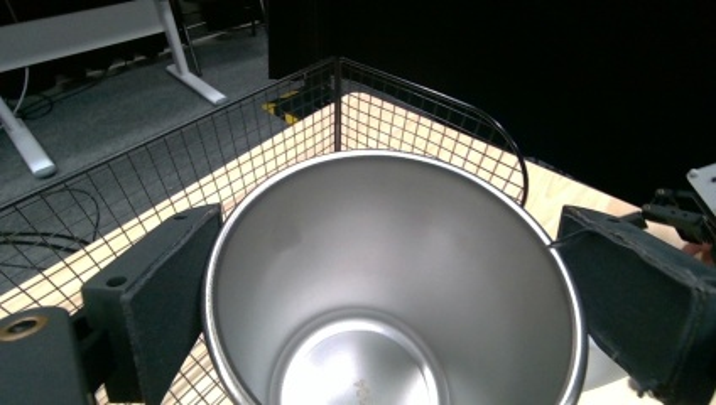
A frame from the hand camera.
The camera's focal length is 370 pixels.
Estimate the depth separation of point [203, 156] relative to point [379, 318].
I'd say 138 centimeters.
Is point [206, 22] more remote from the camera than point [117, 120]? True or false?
true
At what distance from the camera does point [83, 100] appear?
About 182 centimeters from the camera.
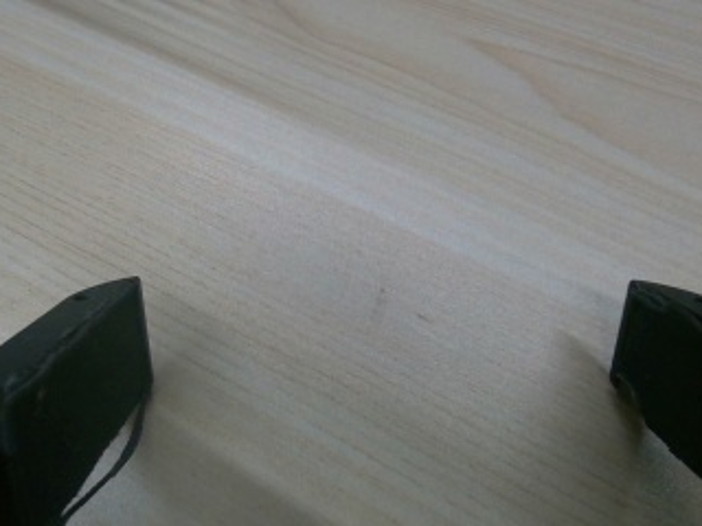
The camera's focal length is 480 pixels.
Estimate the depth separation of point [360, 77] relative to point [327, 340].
I'd say 3 centimeters.
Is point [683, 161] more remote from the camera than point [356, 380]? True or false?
true
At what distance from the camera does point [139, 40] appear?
About 14 centimeters from the camera.
